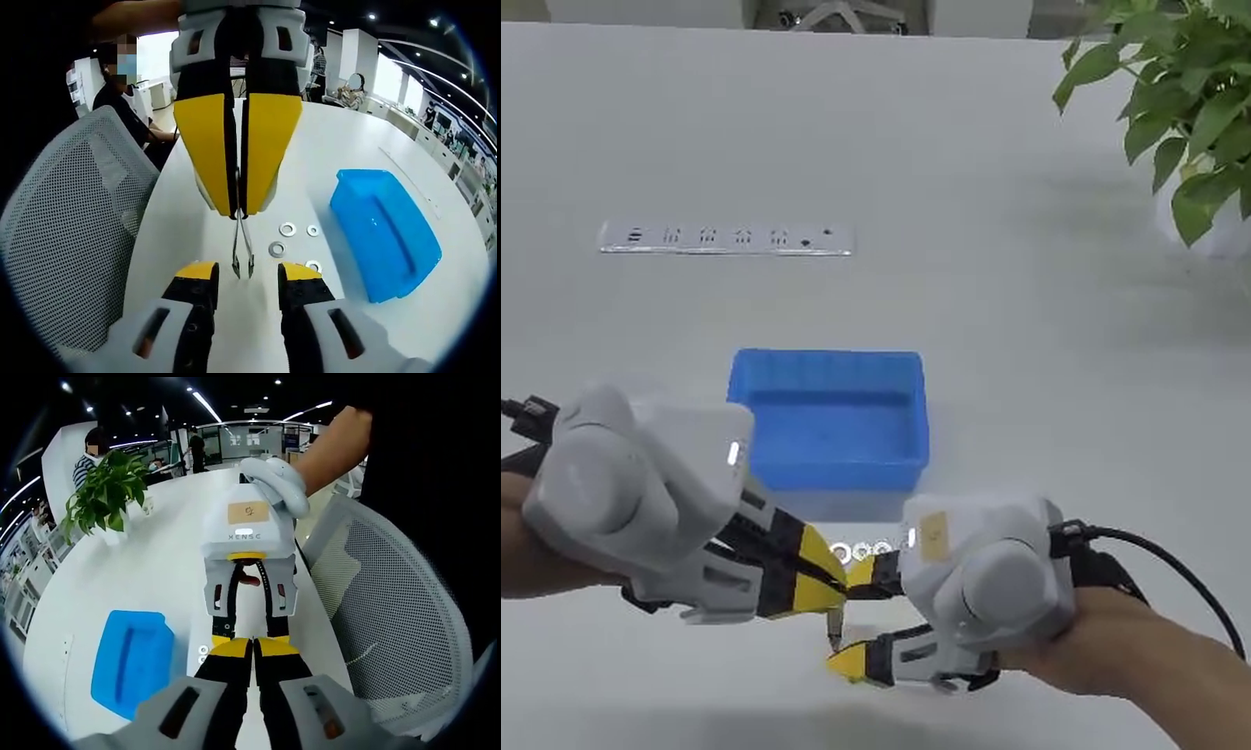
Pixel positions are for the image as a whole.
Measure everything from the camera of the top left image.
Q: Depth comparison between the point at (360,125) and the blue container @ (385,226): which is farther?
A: Farther: the point at (360,125)
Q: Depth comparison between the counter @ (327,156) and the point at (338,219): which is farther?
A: Farther: the counter @ (327,156)
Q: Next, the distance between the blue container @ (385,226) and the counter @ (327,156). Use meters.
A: About 0.185 meters.
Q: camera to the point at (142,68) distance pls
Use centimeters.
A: The point at (142,68) sits about 271.0 centimeters away.
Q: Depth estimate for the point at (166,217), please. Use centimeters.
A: About 18.9 centimeters from the camera.
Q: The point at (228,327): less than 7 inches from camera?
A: Yes
